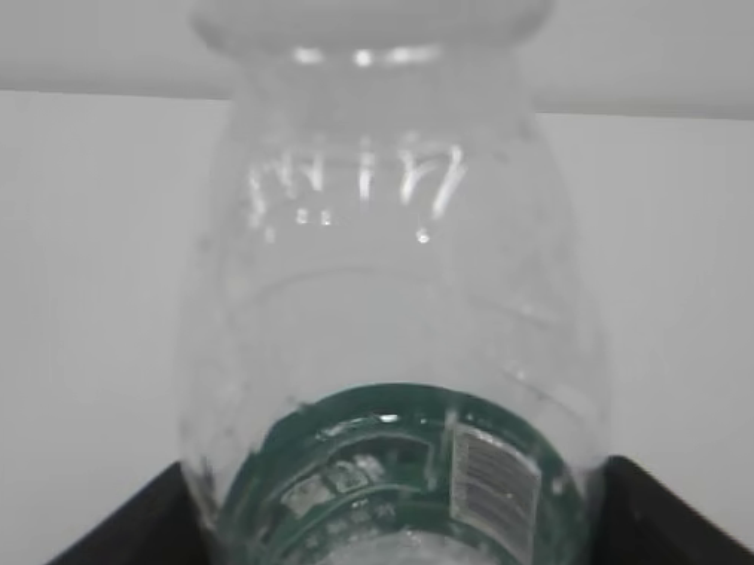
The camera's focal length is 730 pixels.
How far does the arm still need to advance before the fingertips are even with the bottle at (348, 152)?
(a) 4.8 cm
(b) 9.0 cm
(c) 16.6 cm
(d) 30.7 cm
(d) 30.7 cm

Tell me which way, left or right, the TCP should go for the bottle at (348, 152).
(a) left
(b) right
(a) left

